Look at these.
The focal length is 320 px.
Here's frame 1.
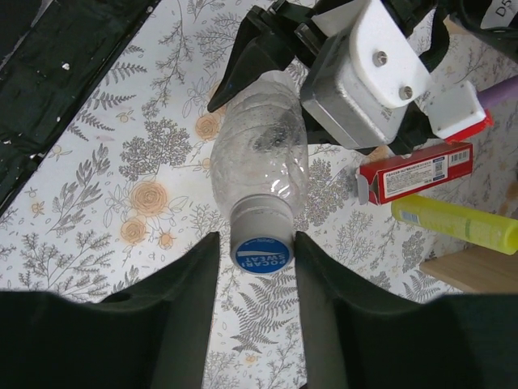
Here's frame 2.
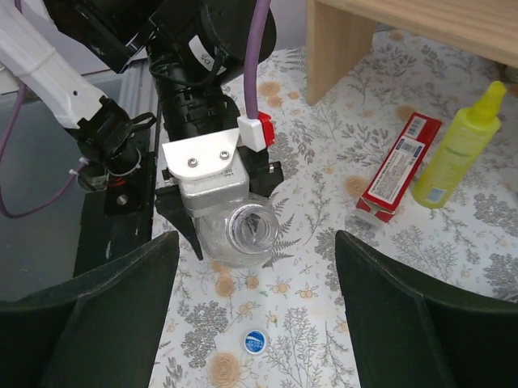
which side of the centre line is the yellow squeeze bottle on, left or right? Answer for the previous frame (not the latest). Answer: Right.
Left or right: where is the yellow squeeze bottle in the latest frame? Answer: Right.
